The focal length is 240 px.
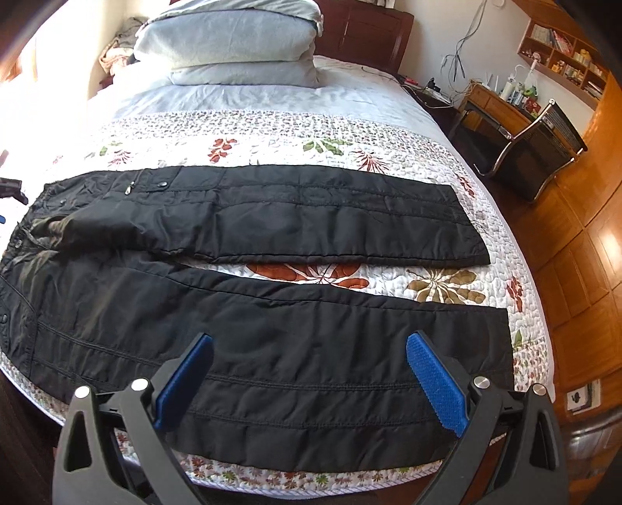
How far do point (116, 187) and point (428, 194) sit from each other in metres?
0.607

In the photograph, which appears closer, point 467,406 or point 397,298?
point 467,406

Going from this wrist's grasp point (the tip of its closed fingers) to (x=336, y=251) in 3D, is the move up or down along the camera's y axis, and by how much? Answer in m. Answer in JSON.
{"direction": "up", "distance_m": 0.054}

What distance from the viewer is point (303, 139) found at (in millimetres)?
491

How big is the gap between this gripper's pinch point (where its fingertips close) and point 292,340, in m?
0.115

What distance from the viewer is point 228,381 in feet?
0.669

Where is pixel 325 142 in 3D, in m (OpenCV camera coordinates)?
(0.034, -0.275, 0.487)

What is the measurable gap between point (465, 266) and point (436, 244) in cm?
6.9

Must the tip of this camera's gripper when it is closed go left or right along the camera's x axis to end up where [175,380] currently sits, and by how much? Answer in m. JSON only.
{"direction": "left", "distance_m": 0.053}

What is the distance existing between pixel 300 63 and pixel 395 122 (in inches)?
16.38

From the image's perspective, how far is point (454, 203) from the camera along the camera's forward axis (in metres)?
0.407

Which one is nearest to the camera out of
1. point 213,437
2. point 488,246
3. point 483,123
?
point 213,437

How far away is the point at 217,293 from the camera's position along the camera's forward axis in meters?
0.251

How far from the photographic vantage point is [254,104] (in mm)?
598

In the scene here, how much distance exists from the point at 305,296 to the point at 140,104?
959mm

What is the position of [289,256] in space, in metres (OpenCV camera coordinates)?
(-0.026, -0.010, 0.291)

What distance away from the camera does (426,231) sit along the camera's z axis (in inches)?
13.69

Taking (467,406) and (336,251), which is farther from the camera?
(336,251)

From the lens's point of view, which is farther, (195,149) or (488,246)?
(195,149)

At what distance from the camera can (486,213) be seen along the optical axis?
0.455 metres

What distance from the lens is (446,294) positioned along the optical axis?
30.0cm

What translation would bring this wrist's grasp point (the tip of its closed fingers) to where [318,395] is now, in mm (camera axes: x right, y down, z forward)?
(7, 90, 78)

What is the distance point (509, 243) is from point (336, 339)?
494 millimetres

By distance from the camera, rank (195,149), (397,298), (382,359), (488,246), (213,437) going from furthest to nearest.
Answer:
(195,149)
(488,246)
(397,298)
(382,359)
(213,437)

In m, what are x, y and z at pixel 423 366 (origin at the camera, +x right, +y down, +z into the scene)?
(0.053, 0.047, 0.095)

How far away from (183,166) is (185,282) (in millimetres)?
268

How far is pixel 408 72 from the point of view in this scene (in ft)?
4.109
